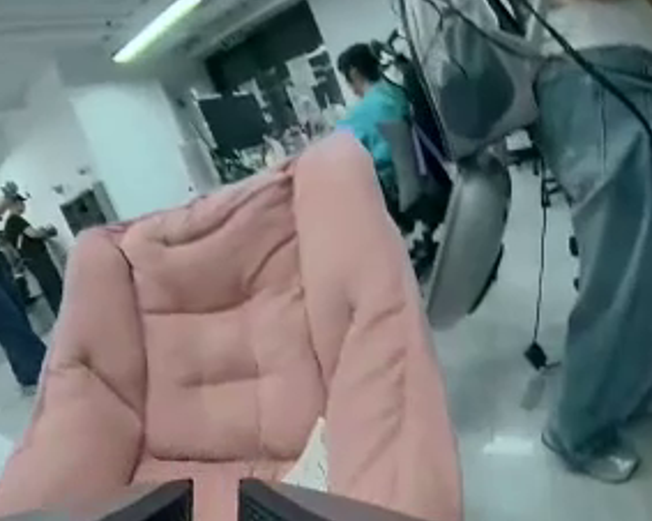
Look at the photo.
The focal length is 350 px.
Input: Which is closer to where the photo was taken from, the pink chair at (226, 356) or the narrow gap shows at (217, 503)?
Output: narrow gap shows
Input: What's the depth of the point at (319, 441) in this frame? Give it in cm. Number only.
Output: 46.2
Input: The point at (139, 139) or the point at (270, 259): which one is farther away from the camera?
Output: point at (139, 139)
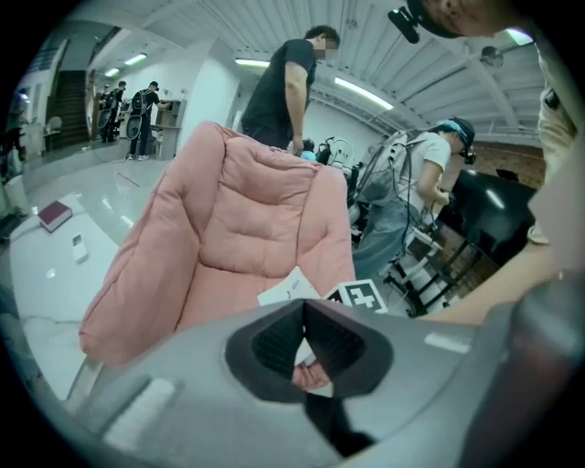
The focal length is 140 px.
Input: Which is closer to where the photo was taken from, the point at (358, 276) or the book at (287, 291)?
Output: book at (287, 291)
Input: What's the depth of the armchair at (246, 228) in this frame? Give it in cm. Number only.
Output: 47.9
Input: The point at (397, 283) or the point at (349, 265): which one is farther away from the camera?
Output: point at (397, 283)
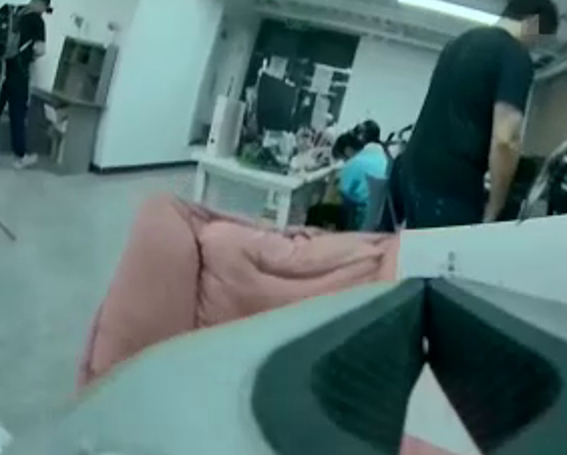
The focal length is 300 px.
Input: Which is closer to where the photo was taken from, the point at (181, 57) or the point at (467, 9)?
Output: point at (467, 9)
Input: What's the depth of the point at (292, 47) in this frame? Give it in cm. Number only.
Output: 379.7
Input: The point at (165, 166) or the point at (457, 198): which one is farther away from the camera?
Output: point at (165, 166)
